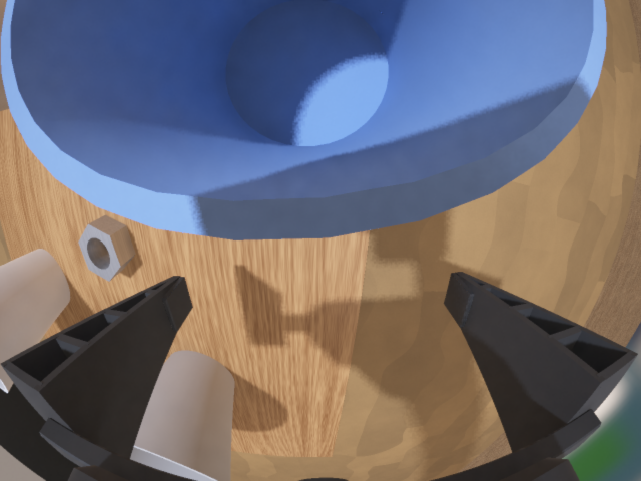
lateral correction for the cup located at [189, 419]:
Left
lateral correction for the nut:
Left
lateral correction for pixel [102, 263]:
Left
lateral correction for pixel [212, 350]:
Left
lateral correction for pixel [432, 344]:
Right
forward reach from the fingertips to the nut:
2.7 cm
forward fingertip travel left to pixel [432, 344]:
4.7 cm
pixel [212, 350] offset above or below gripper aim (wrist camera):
7.8 cm down
